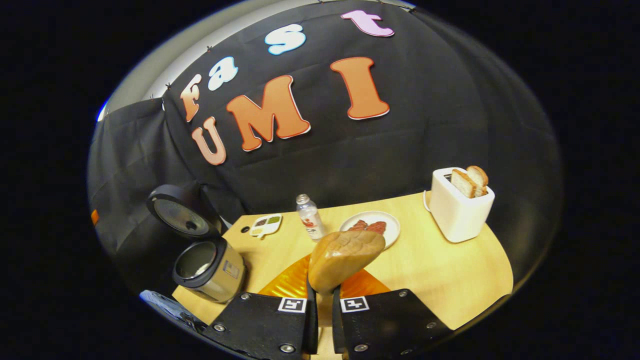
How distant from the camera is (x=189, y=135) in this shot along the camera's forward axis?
2.372 ft

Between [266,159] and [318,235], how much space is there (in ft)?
1.535

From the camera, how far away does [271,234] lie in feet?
2.153

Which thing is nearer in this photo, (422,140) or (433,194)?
(433,194)

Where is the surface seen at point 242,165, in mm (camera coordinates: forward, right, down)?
(774, -419, -107)

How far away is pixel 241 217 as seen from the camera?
0.920 m

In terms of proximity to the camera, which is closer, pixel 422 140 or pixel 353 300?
pixel 353 300

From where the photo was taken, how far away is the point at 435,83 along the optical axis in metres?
0.401

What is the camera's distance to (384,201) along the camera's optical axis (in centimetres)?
65.0

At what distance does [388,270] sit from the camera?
33.2 cm

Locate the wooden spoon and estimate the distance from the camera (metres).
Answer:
[345, 259], 0.075 metres

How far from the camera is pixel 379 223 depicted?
1.662ft

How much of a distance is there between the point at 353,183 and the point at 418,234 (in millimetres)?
386

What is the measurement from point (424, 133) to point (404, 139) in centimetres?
10.0

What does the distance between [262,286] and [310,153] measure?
0.608m

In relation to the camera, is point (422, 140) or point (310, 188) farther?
point (310, 188)

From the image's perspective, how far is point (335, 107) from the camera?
1.860ft

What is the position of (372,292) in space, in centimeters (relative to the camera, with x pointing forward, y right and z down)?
(7.7, 3.2, 7.9)
